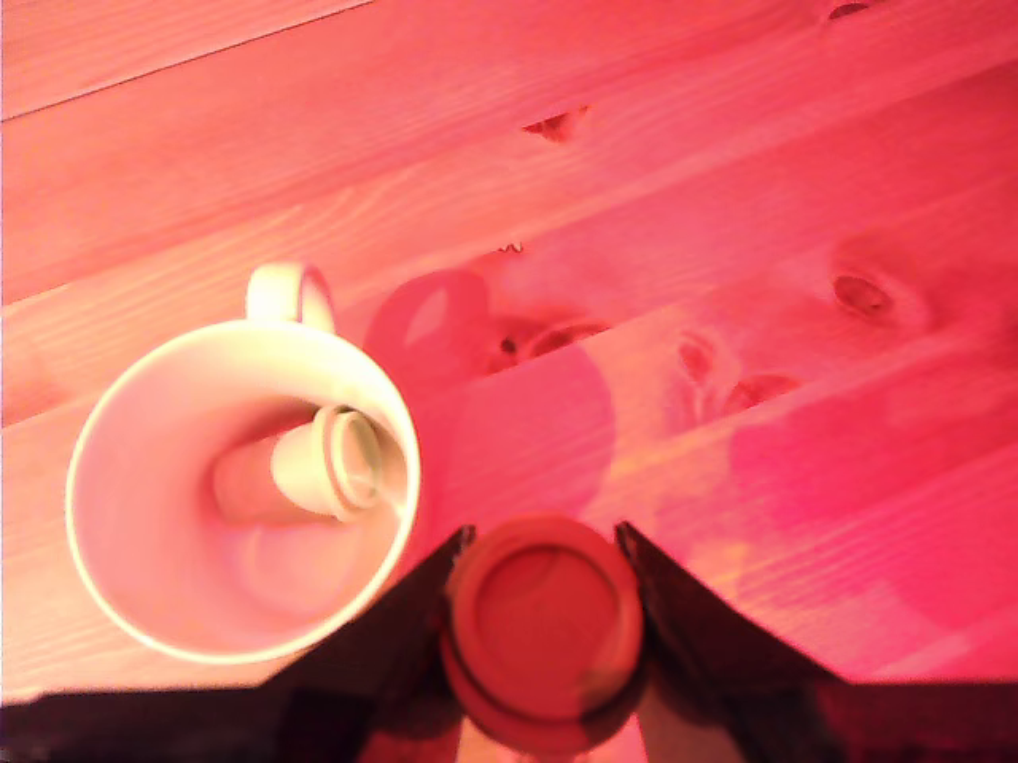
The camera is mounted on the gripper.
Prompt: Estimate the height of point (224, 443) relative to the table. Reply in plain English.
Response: Its height is 2.8 cm.

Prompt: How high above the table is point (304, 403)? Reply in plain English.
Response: It's 2.7 cm up.

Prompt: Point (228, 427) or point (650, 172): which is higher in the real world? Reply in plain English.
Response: Point (228, 427) is higher.

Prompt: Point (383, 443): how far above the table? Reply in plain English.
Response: Its height is 2.0 cm.

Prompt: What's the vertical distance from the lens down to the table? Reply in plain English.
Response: The camera is at 24.8 cm.

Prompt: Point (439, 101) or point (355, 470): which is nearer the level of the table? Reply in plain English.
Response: It's point (439, 101).

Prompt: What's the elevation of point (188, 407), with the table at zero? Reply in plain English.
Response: It's 5.6 cm up.

